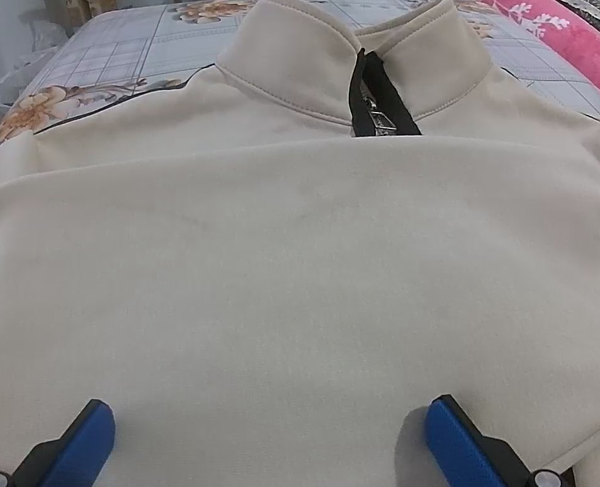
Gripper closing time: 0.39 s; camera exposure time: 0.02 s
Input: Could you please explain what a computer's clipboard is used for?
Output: It temporarily holds copied or cut data so that it can be pasted elsewhere.
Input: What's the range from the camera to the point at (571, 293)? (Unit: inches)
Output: 5.1 inches
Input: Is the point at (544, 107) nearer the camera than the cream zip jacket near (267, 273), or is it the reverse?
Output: the cream zip jacket near (267, 273)
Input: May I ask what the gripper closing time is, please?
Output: The gripper closing time is 0.39 s.
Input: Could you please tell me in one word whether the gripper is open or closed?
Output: Open
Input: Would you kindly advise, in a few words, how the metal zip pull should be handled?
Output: Pull gently, avoiding snagged fabric.
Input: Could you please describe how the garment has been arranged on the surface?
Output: It is laid out flat with its fabric folded across the front.
